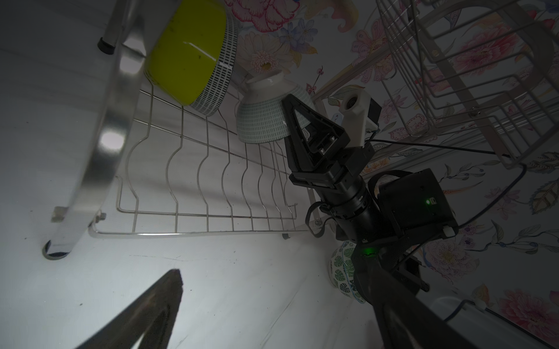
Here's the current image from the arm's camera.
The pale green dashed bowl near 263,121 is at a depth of 23cm.
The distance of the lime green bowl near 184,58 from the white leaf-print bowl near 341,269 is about 44cm.
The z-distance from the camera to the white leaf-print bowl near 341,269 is 42cm.
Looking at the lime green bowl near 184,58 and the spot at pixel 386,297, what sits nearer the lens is the spot at pixel 386,297.
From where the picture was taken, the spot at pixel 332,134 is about 23cm away.
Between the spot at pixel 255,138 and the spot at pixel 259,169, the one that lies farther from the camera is the spot at pixel 259,169.
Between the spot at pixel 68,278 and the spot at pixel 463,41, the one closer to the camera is the spot at pixel 68,278.
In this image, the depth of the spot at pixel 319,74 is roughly 50cm.
